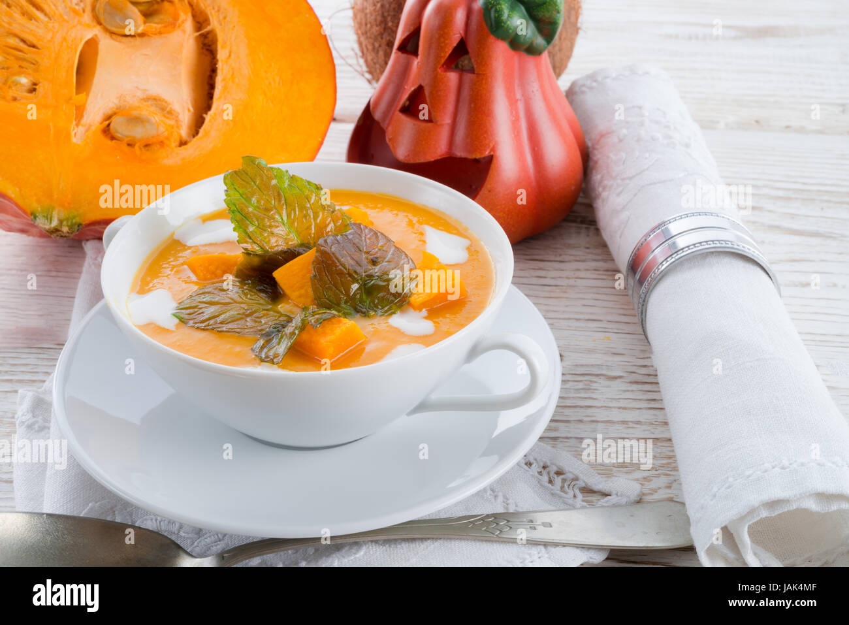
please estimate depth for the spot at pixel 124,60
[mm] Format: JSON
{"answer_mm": 515}
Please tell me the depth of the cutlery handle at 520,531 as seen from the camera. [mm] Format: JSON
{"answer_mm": 383}
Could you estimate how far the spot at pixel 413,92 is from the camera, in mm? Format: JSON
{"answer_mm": 503}
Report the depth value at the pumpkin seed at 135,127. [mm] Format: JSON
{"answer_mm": 502}
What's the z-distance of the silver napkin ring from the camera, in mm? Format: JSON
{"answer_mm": 461}
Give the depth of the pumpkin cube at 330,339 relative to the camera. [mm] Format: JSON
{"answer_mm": 376}
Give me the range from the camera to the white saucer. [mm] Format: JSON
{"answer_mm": 381}
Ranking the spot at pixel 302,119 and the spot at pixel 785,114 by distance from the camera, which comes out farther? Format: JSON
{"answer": "spot at pixel 785,114"}
